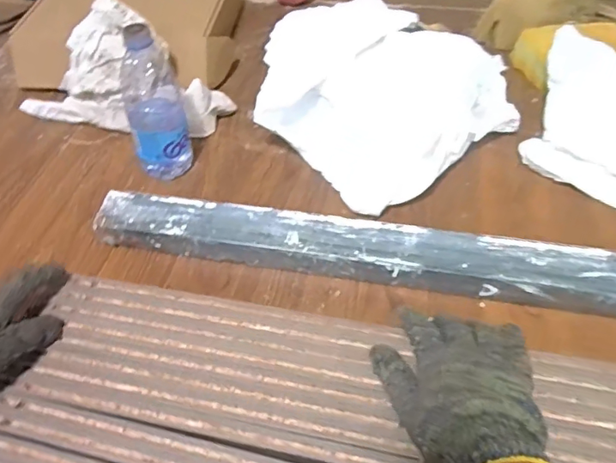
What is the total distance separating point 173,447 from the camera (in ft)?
1.297

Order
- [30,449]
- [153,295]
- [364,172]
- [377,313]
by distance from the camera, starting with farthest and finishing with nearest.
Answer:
1. [364,172]
2. [377,313]
3. [153,295]
4. [30,449]

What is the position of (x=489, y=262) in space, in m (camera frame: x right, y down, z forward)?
(0.176, 0.031, 0.541)

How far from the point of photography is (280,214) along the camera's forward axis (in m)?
0.577

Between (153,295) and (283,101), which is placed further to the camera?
(283,101)

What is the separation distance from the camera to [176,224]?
1.854 ft

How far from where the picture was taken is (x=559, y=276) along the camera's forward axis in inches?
20.97

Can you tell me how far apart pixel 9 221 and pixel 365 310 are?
449 mm

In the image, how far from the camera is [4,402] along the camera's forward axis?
1.343ft

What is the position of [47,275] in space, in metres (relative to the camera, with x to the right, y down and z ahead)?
(-0.246, 0.041, 0.455)

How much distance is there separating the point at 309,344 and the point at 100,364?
0.186 meters

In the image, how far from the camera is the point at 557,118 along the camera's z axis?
2.328 ft

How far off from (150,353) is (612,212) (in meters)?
0.537

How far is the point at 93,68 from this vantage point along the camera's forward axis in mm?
714

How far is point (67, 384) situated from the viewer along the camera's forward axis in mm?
424

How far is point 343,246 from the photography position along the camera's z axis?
1.807 ft

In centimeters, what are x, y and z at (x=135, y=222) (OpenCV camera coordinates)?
(-19.8, -1.0, 56.3)

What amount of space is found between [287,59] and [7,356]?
0.477 m

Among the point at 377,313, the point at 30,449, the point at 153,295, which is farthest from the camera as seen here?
the point at 377,313

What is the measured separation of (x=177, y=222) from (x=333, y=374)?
0.248 meters

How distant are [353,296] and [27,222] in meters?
0.412

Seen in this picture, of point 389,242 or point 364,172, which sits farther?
point 364,172

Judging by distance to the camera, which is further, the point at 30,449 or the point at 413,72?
the point at 413,72
